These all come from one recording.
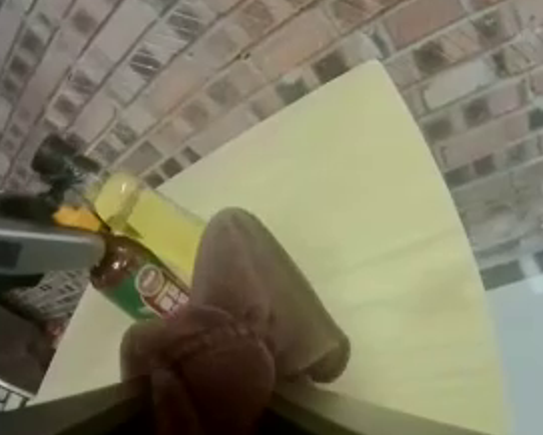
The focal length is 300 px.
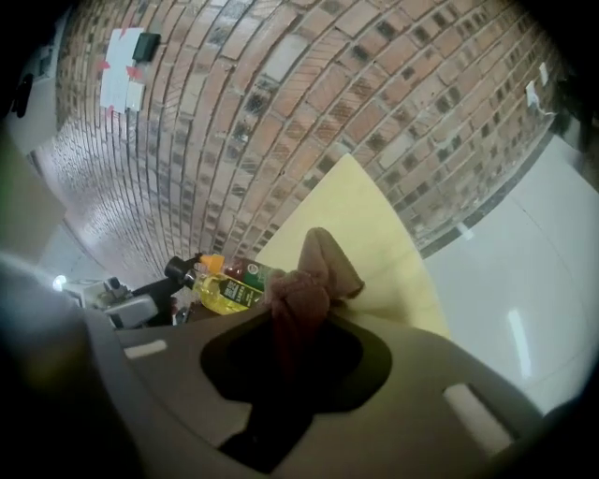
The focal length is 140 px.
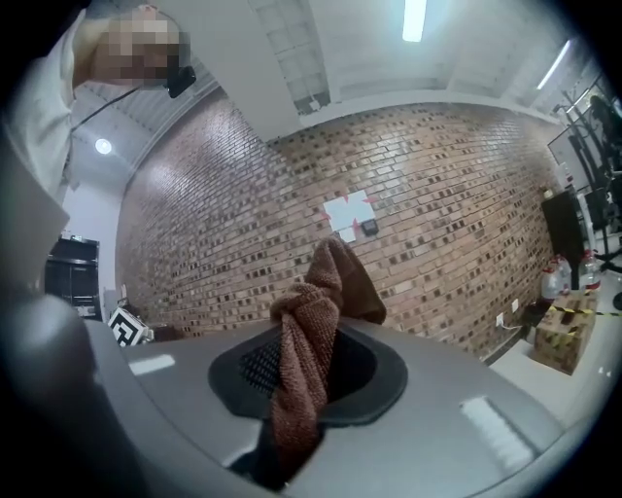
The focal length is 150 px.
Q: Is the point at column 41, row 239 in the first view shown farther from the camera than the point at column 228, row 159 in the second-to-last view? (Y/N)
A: N
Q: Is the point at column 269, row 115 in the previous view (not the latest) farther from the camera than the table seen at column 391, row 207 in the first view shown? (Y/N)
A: Y
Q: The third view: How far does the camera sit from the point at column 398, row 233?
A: 862 mm
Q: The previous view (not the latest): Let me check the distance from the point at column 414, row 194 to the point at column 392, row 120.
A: 262 mm
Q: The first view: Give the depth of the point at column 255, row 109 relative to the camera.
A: 496 mm
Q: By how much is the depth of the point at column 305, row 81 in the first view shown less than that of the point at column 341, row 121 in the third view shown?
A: 626 mm
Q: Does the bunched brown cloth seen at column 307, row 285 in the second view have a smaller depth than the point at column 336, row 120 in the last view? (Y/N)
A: Y
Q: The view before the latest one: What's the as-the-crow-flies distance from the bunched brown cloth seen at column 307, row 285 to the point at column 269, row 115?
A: 387 mm
